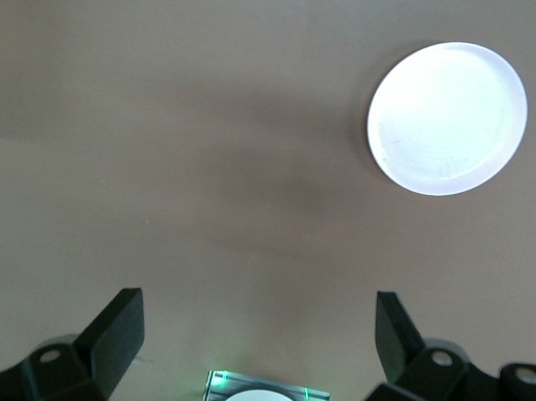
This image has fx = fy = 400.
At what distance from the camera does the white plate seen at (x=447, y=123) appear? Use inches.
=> 19.0 in
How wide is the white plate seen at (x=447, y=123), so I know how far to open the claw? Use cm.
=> 18.8 cm
